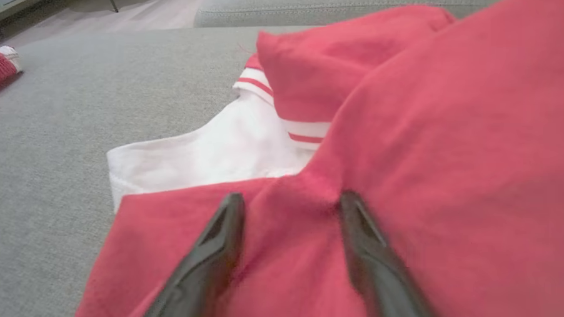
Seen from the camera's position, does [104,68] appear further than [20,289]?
Yes

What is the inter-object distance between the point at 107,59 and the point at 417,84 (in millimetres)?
304

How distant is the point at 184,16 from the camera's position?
1591mm

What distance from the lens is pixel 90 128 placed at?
0.20 metres

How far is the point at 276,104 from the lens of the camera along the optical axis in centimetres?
14.0

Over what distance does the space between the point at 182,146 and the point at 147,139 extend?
3.6 centimetres

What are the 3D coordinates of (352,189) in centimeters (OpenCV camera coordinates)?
(2.4, 1.1, 10.5)

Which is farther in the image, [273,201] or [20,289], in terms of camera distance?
[20,289]

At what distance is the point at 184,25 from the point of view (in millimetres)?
1493

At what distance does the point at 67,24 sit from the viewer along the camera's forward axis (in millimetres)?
1838

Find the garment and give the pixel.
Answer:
(543, 207)

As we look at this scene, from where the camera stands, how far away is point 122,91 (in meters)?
0.24

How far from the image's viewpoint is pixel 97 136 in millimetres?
197

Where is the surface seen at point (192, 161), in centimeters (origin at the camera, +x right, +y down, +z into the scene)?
(-4.5, 0.1, 15.5)

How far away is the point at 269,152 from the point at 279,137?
1.1cm

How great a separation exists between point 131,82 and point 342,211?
0.723 feet

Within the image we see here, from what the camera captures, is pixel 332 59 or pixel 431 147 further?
pixel 332 59

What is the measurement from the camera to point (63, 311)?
4.56 inches
